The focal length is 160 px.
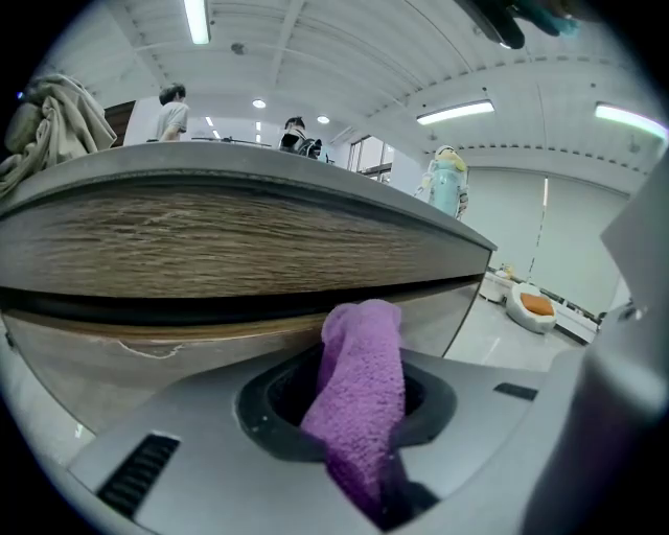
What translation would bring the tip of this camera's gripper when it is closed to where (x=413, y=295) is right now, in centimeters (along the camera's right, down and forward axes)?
(7.0, -2.4, 4.0)

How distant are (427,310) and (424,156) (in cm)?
474.2

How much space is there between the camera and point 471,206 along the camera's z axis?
2661 mm

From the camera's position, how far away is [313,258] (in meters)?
0.080

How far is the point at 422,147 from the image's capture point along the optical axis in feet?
10.000

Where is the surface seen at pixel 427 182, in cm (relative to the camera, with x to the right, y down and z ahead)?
(21.1, -19.7, 31.5)

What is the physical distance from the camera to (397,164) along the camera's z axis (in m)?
3.975

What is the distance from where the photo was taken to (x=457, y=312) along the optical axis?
0.800ft

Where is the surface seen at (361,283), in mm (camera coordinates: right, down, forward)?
(16, 11, 104)

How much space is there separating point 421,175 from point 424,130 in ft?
4.183

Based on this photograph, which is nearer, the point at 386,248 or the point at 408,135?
the point at 386,248

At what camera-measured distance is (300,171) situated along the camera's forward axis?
0.071 metres

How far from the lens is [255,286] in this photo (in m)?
0.071

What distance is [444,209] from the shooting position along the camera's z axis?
31.0 cm

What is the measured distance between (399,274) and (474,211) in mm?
4005

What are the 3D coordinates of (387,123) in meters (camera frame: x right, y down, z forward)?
(1.005, -2.851, 2.431)

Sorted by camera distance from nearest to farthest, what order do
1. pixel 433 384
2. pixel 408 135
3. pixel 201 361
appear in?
pixel 433 384 → pixel 201 361 → pixel 408 135

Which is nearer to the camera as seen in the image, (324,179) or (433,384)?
(433,384)

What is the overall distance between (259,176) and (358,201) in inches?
2.03

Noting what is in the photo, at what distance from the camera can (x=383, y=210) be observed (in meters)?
0.090

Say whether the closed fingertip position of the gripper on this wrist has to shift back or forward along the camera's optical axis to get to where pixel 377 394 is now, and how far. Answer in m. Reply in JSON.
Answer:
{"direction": "back", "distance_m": 0.054}

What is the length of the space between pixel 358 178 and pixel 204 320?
5.03 inches

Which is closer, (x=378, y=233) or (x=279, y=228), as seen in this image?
(x=279, y=228)

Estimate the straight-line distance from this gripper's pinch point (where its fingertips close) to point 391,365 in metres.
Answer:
0.047

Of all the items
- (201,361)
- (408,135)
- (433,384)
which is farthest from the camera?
(408,135)

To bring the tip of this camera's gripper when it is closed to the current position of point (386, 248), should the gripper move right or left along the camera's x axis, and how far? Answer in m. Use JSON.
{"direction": "right", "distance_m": 0.025}

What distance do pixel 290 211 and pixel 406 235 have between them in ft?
0.265
